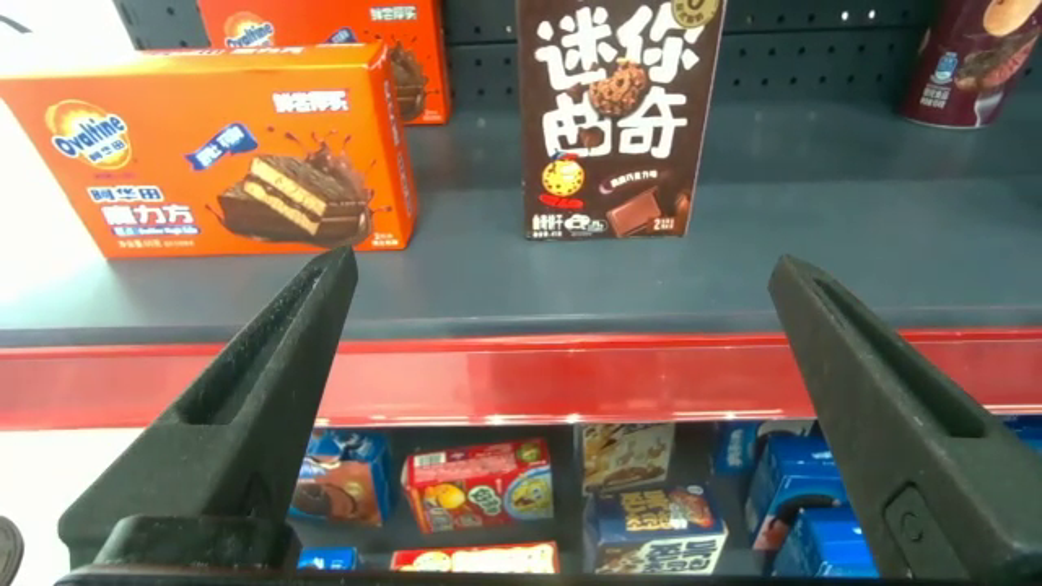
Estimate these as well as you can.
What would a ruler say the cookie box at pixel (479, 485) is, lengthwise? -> 158 millimetres
